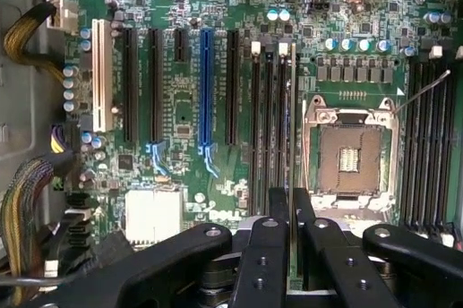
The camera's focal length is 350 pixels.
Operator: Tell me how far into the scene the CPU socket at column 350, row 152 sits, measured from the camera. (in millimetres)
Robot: About 284 millimetres.
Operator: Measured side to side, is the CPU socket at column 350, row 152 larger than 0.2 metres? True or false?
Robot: False
